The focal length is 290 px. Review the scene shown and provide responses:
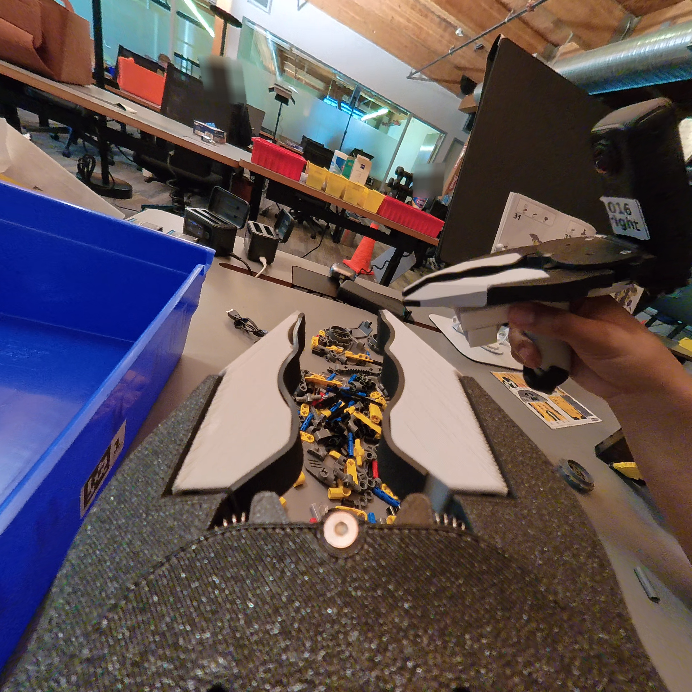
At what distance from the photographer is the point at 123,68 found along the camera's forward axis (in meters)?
3.028

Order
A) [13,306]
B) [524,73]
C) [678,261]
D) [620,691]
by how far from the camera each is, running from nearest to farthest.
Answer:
[620,691], [678,261], [13,306], [524,73]

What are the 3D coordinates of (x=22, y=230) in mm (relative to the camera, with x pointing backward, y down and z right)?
(-205, -82, -228)

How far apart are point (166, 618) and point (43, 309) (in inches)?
11.66

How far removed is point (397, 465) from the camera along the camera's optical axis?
7.1cm

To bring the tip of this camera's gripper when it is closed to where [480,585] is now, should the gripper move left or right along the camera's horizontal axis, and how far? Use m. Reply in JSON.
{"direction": "right", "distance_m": 0.021}

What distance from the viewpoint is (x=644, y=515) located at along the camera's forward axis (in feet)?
1.118

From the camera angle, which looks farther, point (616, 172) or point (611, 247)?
point (611, 247)

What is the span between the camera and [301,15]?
499.5cm

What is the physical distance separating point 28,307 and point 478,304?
0.350 metres

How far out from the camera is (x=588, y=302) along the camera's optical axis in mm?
224

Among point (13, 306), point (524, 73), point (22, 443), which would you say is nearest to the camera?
point (22, 443)

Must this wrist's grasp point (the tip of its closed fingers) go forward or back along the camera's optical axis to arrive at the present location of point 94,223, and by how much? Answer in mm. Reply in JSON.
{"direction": "forward", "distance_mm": 57}

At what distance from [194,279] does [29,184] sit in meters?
0.327

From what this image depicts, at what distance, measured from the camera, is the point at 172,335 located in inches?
7.50

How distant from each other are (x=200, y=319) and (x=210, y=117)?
256.9 cm

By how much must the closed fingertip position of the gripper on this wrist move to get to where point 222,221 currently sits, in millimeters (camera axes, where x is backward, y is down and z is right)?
(-327, -191, -203)

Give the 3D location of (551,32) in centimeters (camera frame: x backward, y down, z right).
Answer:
(-366.0, -395.5, 259.7)

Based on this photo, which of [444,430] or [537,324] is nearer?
[444,430]

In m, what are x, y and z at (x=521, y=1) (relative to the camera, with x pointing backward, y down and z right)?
(-3.518, -4.177, 2.125)

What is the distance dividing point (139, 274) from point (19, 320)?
0.102 meters

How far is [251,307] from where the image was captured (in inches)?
15.29

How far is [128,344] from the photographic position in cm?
25.4

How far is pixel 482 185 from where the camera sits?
407mm

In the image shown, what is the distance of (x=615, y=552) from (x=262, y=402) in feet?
1.264

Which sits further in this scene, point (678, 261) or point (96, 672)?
point (678, 261)

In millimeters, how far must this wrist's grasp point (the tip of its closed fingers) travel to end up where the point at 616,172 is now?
200
